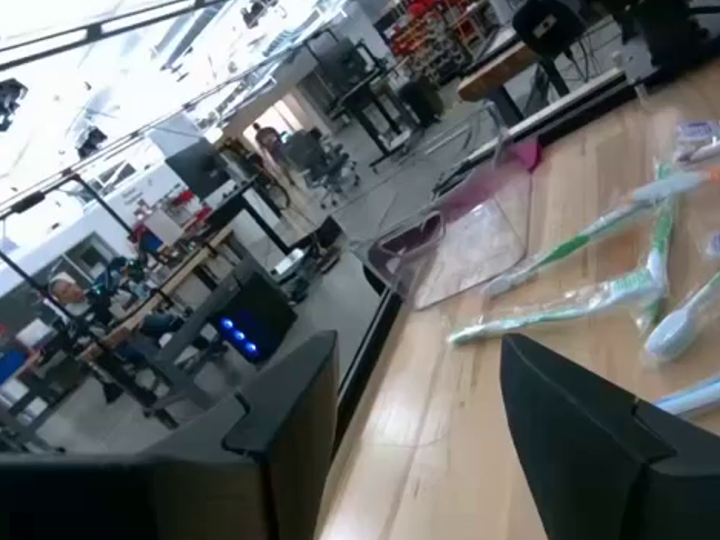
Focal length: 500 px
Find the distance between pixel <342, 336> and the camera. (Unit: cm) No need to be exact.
About 308 cm
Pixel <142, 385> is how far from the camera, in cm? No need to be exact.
About 361 cm
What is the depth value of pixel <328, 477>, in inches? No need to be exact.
About 17 in
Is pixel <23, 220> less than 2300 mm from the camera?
No
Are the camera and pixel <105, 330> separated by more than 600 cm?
No
